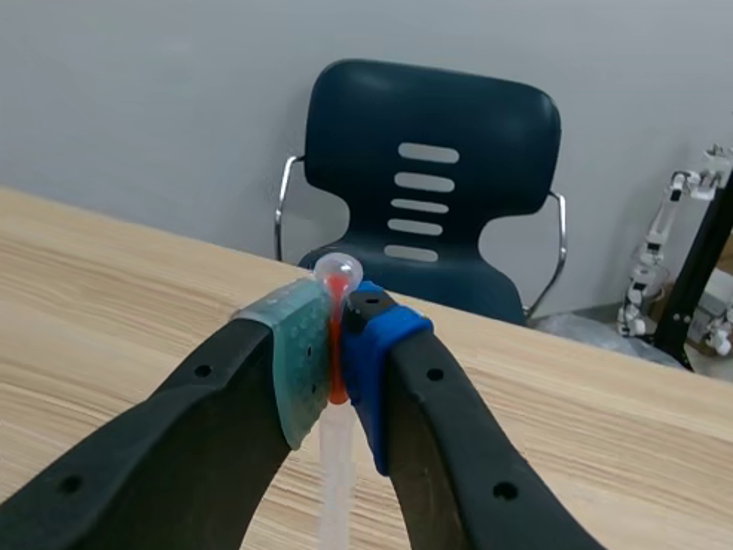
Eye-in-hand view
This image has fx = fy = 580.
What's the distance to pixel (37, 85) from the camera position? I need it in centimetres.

96.1 cm

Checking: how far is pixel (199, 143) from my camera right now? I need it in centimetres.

109.1 cm

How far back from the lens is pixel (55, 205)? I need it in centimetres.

56.1 cm

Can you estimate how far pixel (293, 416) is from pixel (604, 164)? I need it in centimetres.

146.9 cm

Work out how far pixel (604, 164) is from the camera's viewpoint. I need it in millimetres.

1417 mm

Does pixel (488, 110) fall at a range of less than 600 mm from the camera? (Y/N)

N

